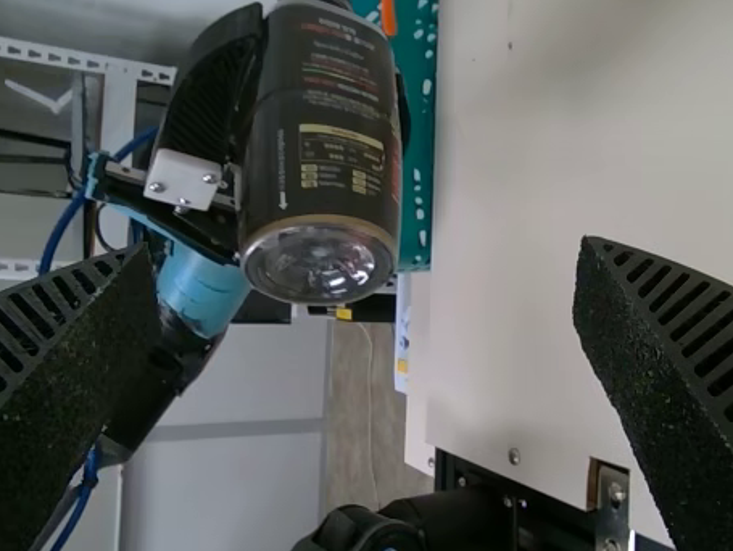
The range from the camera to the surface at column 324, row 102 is 0.251m.
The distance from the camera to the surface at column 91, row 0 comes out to 1.130m.
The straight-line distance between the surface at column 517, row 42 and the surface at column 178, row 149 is 0.349m.
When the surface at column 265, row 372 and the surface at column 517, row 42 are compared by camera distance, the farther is the surface at column 265, row 372.
